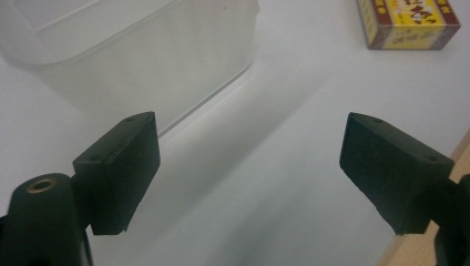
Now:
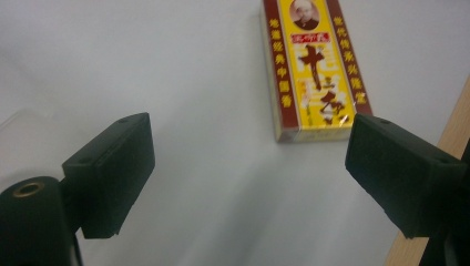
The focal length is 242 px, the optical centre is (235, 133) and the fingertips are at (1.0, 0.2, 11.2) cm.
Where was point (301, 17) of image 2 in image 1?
out of view
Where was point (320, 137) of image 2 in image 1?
[408, 43]
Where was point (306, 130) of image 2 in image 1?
[399, 27]
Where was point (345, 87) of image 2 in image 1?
[431, 3]
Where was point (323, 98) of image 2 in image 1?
[412, 9]
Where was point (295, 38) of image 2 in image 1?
out of view
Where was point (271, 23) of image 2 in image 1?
out of view
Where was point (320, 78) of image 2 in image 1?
out of view
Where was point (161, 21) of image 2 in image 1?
out of view
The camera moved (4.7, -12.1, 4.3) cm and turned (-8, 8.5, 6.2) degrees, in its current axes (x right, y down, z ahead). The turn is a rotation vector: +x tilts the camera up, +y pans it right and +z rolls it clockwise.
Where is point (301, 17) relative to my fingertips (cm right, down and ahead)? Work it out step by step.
In image 1: out of view, so can't triangulate
Depth ≈ 18.0 cm
Right of the camera = (x - centre x) · depth / focal length = (301 - 235) · 18.0 / 242 = 4.9 cm
Down from the camera = (y - centre y) · depth / focal length = (17 - 133) · 18.0 / 242 = -8.6 cm
Offset = (right, down, depth) - fingertips = (4.9, -8.6, 18.0) - (1.0, 0.2, 11.2) = (3.9, -8.8, 6.8) cm
Between the fingers? no
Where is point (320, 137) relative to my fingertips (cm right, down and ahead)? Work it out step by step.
In image 1: (408, 43)
Lens distortion: small
Corrected for the turn = (408, 43) rotated by (8, -8.5, -6.2) degrees = (356, -4)
Parallax in y = -4 - 137 = -141 px
Pixels from centre = -4 - 133 = -137 px
Depth = (focal length · move down - pixels from centre · move ahead) / parallax = (242 · (-12.1) - (-137) · 4.3) / (-141) = (-2928.2 - (-589.1)) / (-141) = -2339.1 / (-141) = 16.6 cm
Right of the camera = (x - centre x) · depth / focal length = (320 - 235) · 16.6 / 242 = 5.8 cm
Down from the camera = (y - centre y) · depth / focal length = (137 - 133) · 16.6 / 242 = 0.3 cm
Offset = (right, down, depth) - fingertips = (5.8, 0.3, 16.6) - (1.0, 0.2, 11.2) = (4.8, 0.1, 5.4) cm
Between the fingers? no
